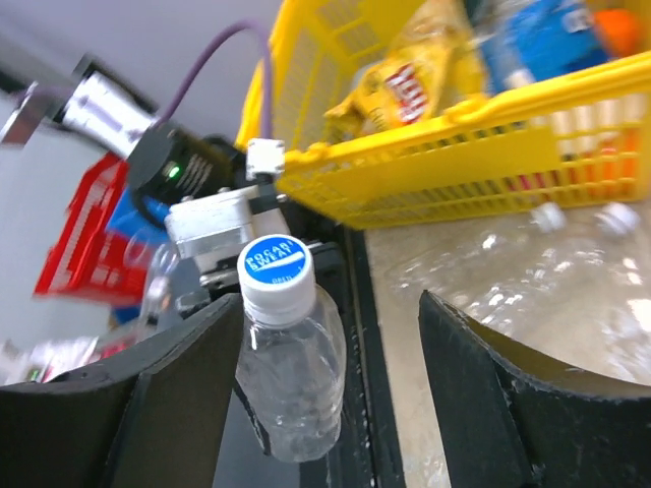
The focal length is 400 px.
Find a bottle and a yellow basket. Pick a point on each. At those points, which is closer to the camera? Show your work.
Bottle: at (451, 269), depth ≈ 52.5 cm
Yellow basket: at (498, 155), depth ≈ 37.0 cm
Compare the depths: 37.0 < 52.5
Closer to the camera: yellow basket
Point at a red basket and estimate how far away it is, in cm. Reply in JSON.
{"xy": [84, 268], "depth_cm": 103.7}
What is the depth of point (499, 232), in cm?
49.9
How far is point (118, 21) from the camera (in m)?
0.640
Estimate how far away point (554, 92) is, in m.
0.267
